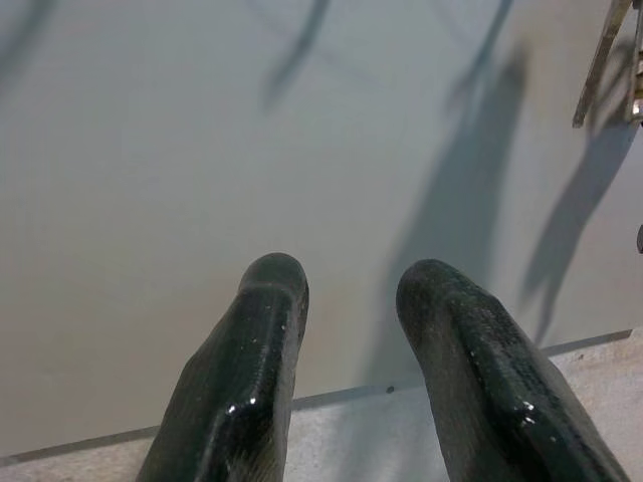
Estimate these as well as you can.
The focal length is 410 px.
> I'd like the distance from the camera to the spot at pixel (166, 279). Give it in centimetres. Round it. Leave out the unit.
12
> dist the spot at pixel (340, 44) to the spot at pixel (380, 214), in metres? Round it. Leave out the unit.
0.06
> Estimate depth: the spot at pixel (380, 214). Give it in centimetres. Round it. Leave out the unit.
15
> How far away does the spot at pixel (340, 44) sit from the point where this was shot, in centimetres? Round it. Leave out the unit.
12
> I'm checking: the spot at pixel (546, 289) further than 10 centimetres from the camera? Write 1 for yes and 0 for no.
1
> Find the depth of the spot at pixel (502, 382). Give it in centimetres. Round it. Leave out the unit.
6
